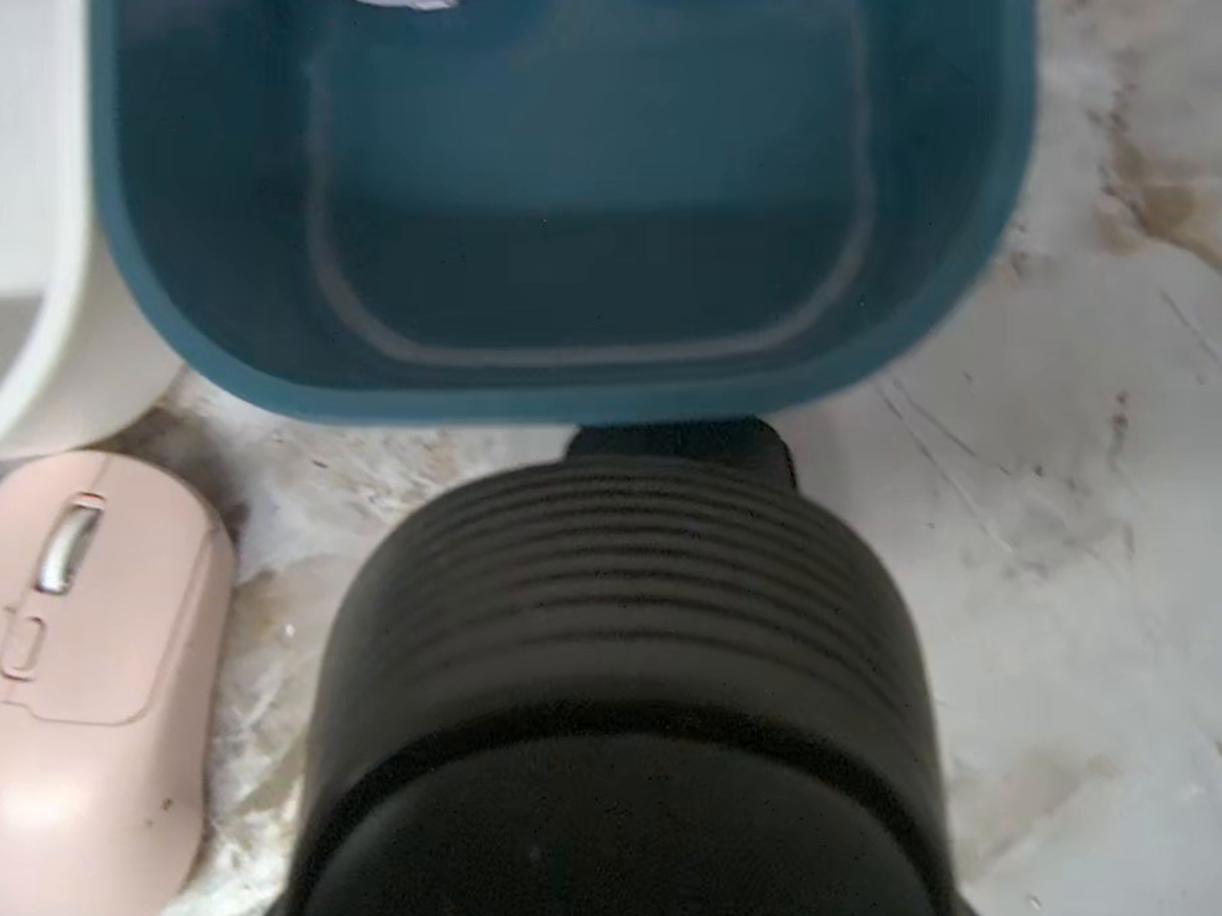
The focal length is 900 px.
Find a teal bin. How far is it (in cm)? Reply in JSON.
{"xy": [640, 192], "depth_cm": 21.3}
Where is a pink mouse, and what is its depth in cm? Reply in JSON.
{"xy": [99, 558], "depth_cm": 19.7}
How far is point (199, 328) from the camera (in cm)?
15.6
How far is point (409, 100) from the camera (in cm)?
21.9
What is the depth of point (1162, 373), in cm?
20.6
